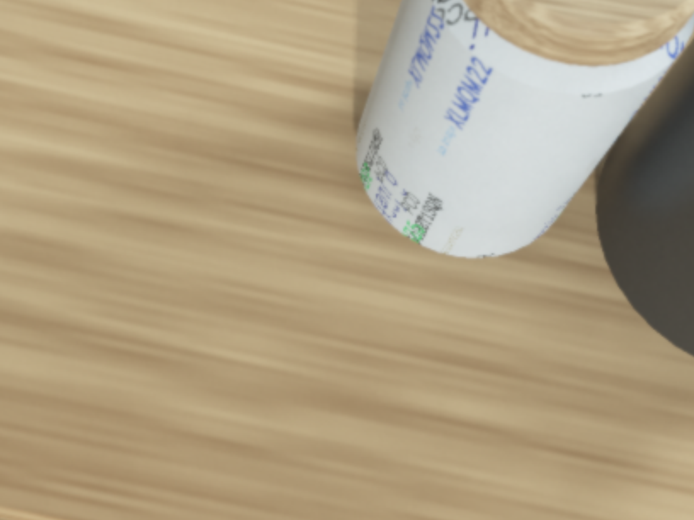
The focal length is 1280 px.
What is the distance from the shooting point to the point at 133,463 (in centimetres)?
32.1

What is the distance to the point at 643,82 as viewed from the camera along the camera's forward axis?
0.901 feet

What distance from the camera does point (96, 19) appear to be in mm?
368

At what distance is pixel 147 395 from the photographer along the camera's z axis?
12.93 inches

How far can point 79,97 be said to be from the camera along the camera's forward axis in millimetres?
358

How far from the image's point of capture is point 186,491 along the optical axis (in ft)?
1.052

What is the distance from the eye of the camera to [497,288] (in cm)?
35.6

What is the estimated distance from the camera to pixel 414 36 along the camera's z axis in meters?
0.289
